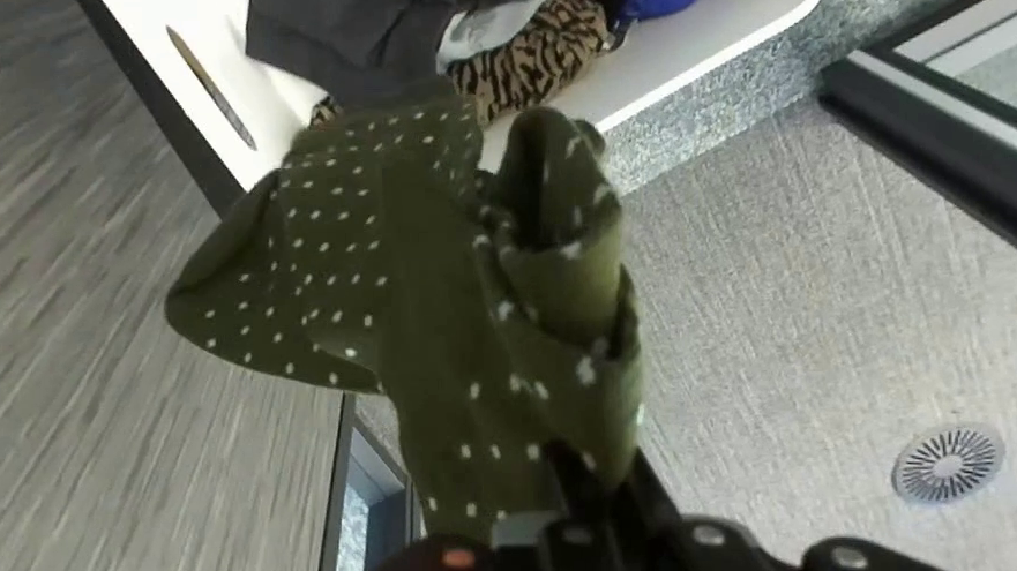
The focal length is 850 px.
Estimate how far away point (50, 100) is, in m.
0.898
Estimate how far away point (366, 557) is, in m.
1.687
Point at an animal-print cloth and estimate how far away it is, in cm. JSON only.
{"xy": [511, 76], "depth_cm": 63.4}
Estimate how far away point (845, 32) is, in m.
1.351
